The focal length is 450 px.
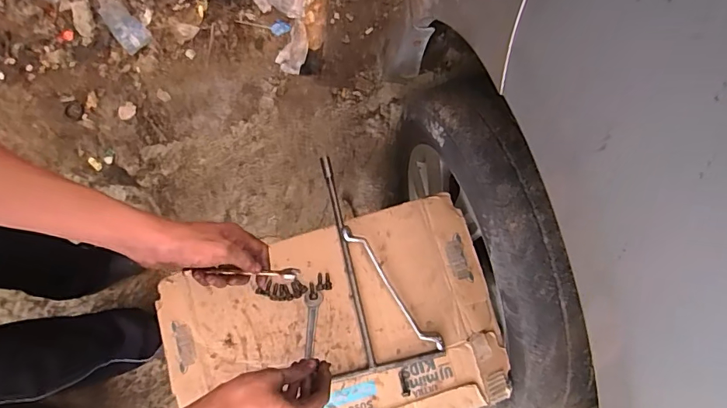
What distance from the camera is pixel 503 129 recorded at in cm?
58.6

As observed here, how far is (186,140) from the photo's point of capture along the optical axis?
1101 millimetres

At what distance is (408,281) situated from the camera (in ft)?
2.026

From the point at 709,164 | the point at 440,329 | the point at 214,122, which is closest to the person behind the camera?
the point at 440,329

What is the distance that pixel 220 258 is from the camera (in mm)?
441

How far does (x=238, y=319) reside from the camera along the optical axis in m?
0.610

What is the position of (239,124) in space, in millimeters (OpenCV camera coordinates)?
(-304, -195, 1104)

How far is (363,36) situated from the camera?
1.126 meters

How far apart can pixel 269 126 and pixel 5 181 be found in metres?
0.775

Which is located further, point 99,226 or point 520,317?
point 520,317

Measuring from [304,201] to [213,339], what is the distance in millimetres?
534

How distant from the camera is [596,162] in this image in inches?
29.21

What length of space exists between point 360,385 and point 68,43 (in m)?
1.087

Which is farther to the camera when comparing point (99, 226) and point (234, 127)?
point (234, 127)

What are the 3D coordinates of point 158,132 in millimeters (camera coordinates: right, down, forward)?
(-503, -176, 1102)

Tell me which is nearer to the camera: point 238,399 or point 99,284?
point 238,399

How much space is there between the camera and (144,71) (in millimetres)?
1116

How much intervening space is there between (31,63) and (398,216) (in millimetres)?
1045

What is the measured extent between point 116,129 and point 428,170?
30.38 inches

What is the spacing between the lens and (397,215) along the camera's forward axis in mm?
631

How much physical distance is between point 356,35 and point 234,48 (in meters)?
0.306

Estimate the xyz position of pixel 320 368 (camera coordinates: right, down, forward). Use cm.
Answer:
(-5.1, 19.6, 53.4)

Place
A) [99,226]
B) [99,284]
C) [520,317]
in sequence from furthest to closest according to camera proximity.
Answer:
1. [99,284]
2. [520,317]
3. [99,226]
